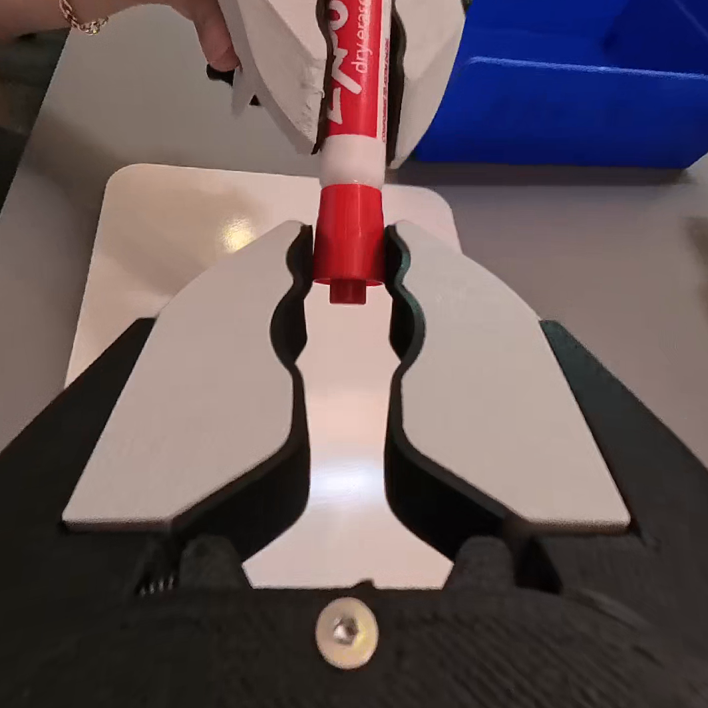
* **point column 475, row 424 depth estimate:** 7.9 centimetres
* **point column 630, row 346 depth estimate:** 36.3 centimetres
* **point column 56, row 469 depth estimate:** 7.2 centimetres
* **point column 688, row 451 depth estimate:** 7.6 centimetres
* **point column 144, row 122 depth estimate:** 34.6 centimetres
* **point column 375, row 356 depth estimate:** 31.4 centimetres
